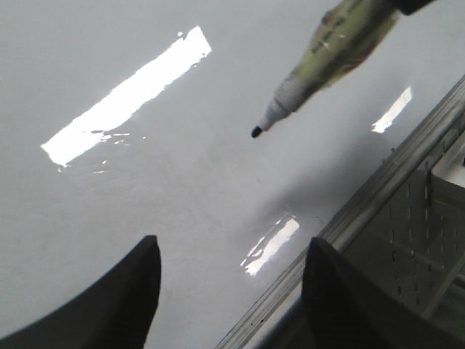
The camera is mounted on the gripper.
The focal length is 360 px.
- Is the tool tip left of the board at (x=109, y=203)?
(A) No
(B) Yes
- A
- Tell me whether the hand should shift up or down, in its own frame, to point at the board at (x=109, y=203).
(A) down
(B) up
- A
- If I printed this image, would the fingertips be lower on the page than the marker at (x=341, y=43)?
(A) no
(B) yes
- B
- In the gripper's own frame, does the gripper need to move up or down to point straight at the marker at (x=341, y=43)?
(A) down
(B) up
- B
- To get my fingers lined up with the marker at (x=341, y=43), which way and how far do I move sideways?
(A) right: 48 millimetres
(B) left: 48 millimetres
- A
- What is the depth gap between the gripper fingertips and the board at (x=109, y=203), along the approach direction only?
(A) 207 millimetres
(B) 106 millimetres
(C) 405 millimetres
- B
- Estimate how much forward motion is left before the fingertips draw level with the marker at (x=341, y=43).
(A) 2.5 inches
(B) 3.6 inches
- A
